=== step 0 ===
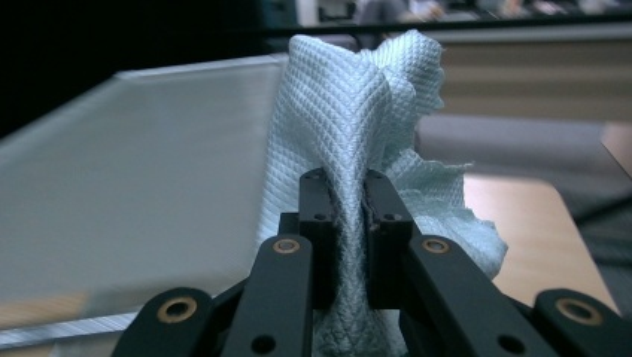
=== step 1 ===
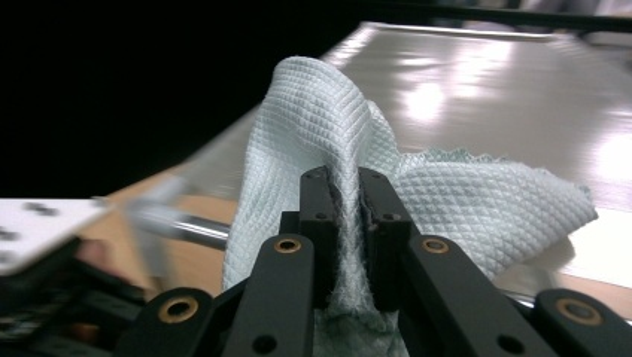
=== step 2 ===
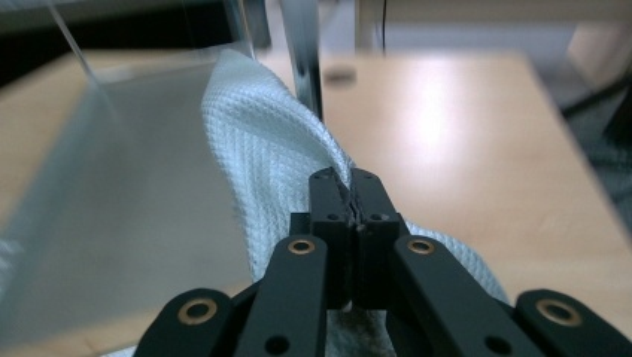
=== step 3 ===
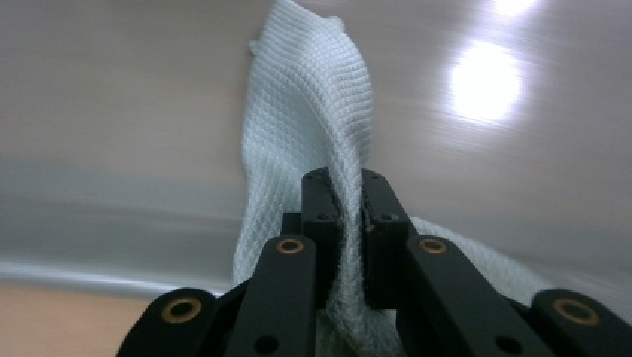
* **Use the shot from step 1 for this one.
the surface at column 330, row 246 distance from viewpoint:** 76 millimeters
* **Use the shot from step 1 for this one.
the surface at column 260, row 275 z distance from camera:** 60 millimeters
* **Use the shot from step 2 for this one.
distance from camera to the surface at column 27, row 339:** 213 millimeters
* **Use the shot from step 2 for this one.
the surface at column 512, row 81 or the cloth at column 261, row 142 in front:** the cloth at column 261, row 142
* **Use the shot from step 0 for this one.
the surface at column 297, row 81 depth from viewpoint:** 123 millimeters
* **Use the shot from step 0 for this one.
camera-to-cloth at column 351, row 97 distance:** 105 millimeters
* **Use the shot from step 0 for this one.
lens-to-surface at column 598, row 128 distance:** 1989 millimeters
